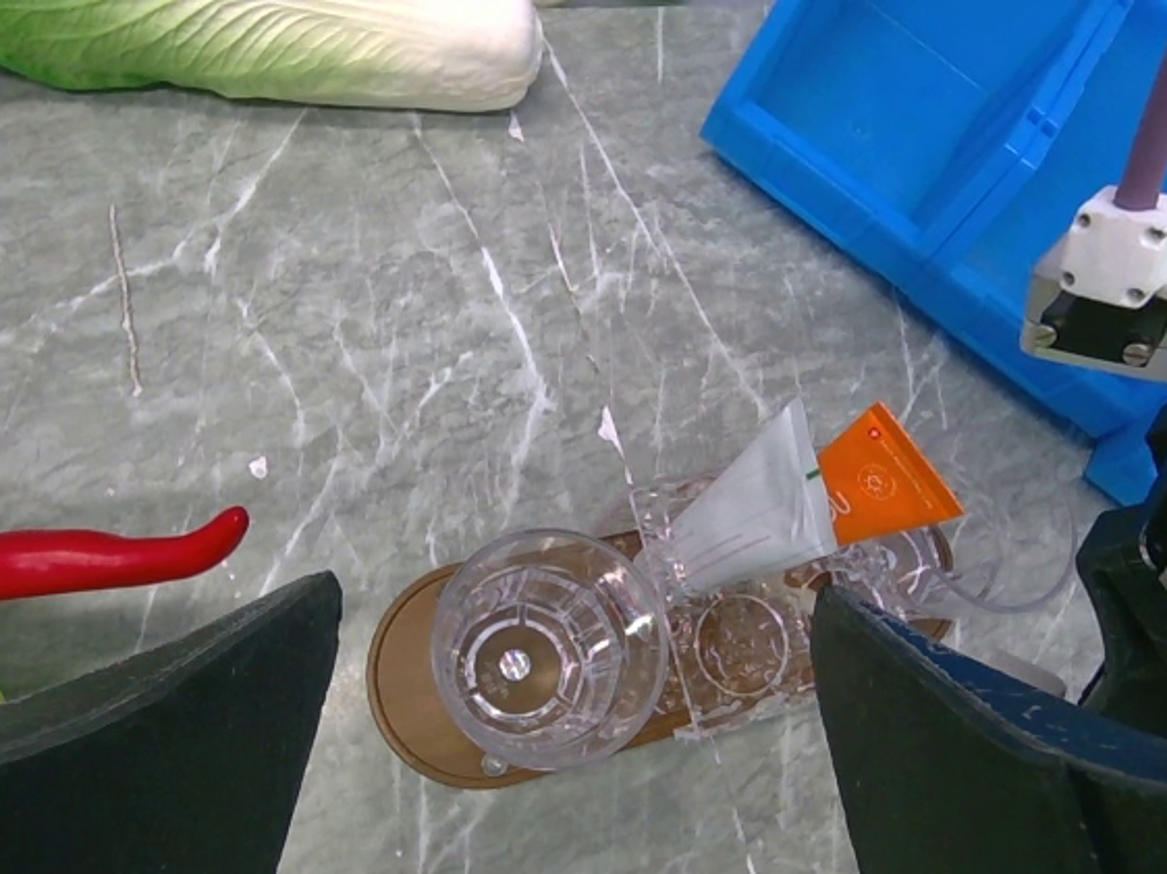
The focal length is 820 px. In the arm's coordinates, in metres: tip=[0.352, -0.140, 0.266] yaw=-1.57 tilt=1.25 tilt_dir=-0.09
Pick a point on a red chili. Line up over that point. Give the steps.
Red chili: at (90, 563)
Going straight down, the gripper lands at: (464, 714)
Error right in the picture ≈ -0.125 m
Error up in the picture ≈ 0.033 m
Picture right, in the arm's axes = (cos(yaw), sin(yaw)) = (cos(-1.57), sin(-1.57)) = (0.001, -1.000)
Picture up, in the arm's axes = (-sin(yaw), cos(yaw)) = (1.000, 0.001)
Move = error right * picture right + error up * picture up = -0.125 * (0.001, -1.000) + 0.033 * (1.000, 0.001) = (0.033, 0.125) m
New position = tip + move = (0.352, -0.140) + (0.033, 0.125) = (0.385, -0.015) m
Distance to move = sqrt(0.033^2 + 0.125^2) = 0.129 m
Lined up already (within 0.02 m)? 0.129 >= 0.02, so no
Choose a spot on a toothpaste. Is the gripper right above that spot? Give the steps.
Toothpaste: at (819, 499)
Going straight down, the gripper lands at: (464, 714)
Error right in the picture ≈ 0.085 m
Error up in the picture ≈ 0.050 m
Picture right, in the arm's axes = (cos(yaw), sin(yaw)) = (cos(-1.57), sin(-1.57)) = (0.001, -1.000)
Picture up, in the arm's axes = (-sin(yaw), cos(yaw)) = (1.000, 0.001)
Move = error right * picture right + error up * picture up = 0.085 * (0.001, -1.000) + 0.050 * (1.000, 0.001) = (0.050, -0.085) m
New position = tip + move = (0.352, -0.140) + (0.050, -0.085) = (0.402, -0.225) m
Distance to move = sqrt(0.050^2 + (-0.085)^2) = 0.099 m
Lined up (within 0.02 m)? 0.099 >= 0.02, so no
